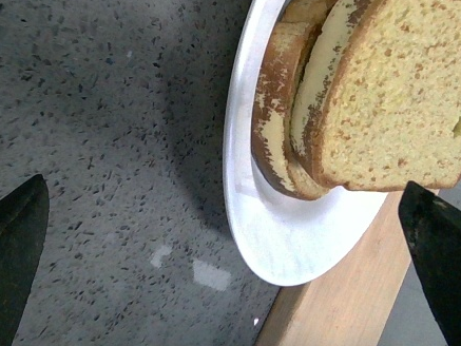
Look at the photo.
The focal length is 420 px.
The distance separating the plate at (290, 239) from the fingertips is 5 in.
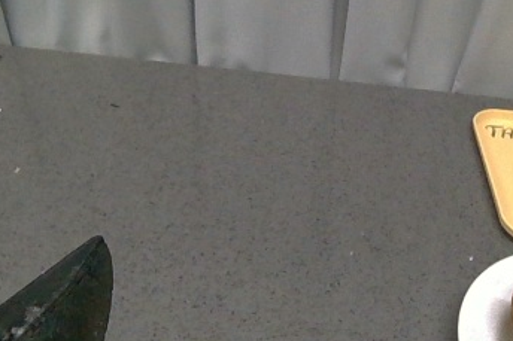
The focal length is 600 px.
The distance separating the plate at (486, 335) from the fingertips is 13 in.
